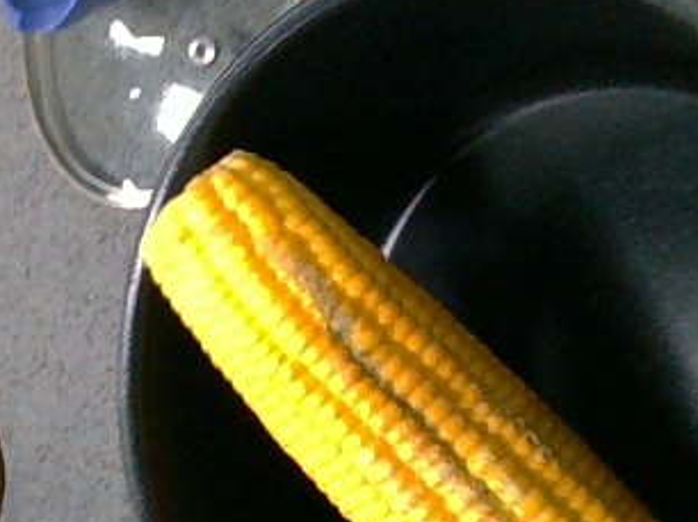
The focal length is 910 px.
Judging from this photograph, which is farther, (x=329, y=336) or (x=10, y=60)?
(x=10, y=60)

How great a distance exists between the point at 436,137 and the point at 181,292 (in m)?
0.084

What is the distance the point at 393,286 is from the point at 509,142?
66mm

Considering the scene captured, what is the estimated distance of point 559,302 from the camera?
23.4 cm

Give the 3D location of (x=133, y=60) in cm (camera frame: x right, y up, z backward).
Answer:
(-8.6, 8.0, -35.4)

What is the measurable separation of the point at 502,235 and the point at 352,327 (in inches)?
2.79

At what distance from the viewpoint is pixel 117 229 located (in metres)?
0.357

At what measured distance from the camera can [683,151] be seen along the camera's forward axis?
0.702ft

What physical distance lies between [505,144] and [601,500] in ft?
0.318

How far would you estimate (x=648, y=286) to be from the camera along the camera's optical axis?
0.721 feet

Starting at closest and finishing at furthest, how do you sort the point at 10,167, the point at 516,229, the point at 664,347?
the point at 664,347 < the point at 516,229 < the point at 10,167

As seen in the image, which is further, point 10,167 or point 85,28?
point 10,167

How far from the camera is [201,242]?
19.5 centimetres

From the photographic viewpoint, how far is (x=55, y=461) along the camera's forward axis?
1.249 feet

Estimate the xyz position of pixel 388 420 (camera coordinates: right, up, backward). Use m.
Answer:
(0.008, -0.032, -0.184)

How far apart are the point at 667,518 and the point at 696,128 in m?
0.091

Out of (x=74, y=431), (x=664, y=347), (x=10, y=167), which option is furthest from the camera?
(x=10, y=167)

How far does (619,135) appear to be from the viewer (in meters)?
0.223

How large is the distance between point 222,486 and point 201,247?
0.069m

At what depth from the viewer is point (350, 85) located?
8.23 inches

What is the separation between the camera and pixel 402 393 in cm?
18.5

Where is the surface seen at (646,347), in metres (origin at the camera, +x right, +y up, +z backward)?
(0.070, -0.020, -0.221)

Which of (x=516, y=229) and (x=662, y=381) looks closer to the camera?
(x=662, y=381)
